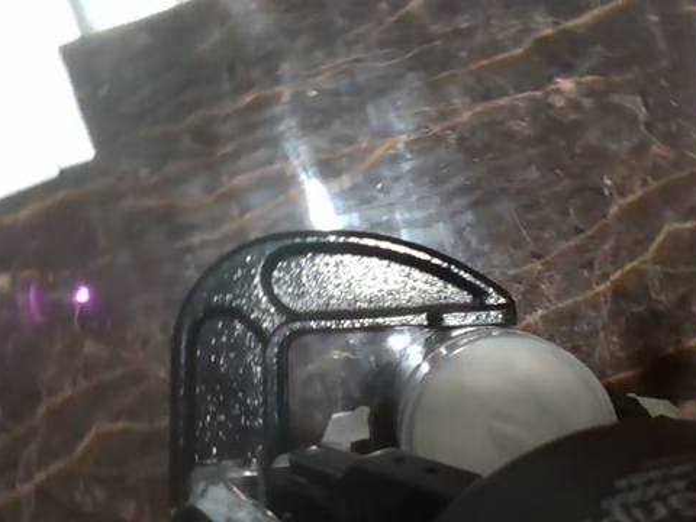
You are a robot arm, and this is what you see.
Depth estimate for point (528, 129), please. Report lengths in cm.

28 cm

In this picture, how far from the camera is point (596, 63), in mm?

285 mm

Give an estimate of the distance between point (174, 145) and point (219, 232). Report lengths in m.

0.04 m

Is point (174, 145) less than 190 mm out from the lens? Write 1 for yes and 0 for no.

0

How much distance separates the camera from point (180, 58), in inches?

11 in

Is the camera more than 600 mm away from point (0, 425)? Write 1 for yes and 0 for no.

0

